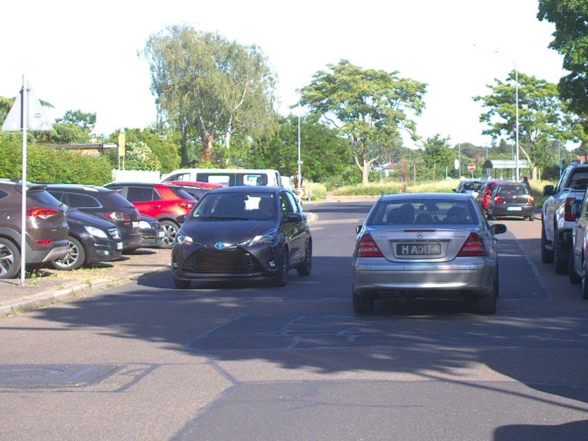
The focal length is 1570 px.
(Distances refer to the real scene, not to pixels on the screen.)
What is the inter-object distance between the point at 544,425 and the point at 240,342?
5.98 metres

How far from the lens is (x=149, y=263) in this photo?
98.4 feet

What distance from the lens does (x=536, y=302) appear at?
20.3 meters

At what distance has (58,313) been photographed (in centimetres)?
1971

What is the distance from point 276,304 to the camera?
2033 centimetres

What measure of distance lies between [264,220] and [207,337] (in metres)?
7.83

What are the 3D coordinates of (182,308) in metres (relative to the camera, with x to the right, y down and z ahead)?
(-1.40, 1.10, 19.81)

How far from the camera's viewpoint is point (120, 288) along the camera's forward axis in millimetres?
24093

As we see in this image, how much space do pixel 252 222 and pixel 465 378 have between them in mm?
11734

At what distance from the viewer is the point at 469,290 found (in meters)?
17.5

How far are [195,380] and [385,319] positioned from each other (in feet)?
19.3

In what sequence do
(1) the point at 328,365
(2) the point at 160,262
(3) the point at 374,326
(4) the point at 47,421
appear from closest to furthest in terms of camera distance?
(4) the point at 47,421 → (1) the point at 328,365 → (3) the point at 374,326 → (2) the point at 160,262

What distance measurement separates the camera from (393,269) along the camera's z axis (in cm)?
1752

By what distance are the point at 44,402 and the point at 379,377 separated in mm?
2694

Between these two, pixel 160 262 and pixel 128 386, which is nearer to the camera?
pixel 128 386

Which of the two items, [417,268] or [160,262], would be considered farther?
[160,262]

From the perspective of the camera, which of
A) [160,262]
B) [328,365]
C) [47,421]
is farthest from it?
[160,262]

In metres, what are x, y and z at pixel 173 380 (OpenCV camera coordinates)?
(-0.95, 1.25, 12.47)

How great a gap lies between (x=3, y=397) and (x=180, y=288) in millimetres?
12070

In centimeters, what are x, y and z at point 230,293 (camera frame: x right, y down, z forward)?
(-89, 102, 2210)

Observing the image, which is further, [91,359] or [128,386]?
[91,359]

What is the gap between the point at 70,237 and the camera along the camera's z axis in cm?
2591

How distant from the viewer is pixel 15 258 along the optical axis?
83.7 ft
